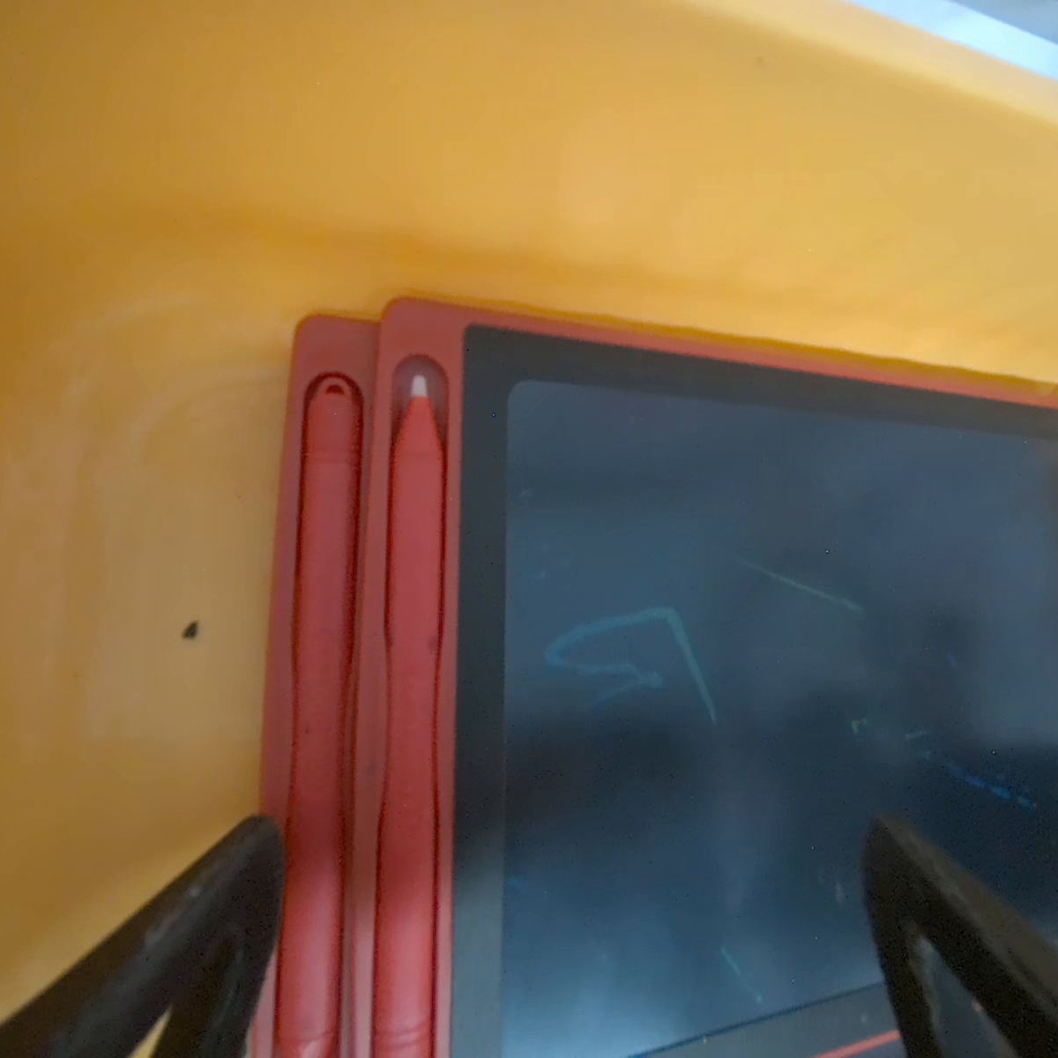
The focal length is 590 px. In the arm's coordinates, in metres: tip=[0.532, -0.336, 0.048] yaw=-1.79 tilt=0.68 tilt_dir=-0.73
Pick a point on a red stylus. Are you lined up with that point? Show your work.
Red stylus: pixel (405, 920)
Where the gripper would land, going straight down: (546, 816)
Gap right in the picture ≈ -0.025 m
Gap up in the picture ≈ -0.012 m
Picture right, in the arm's axes = (cos(yaw), sin(yaw)) = (cos(-1.79), sin(-1.79)) = (-0.217, -0.976)
Picture up, in the arm's axes = (-sin(yaw), cos(yaw)) = (0.976, -0.217)
Move = gap right * picture right + gap up * picture up = -0.025 * (-0.217, -0.976) + (-0.012) * (0.976, -0.217) = (-0.006, 0.027) m
Target = tip + move = (0.532, -0.336) + (-0.006, 0.027) = (0.526, -0.309) m
Distance to move = sqrt((-0.006)^2 + 0.027^2) = 0.028 m
Lined up (within 0.02 m)? 0.028 >= 0.02, so no
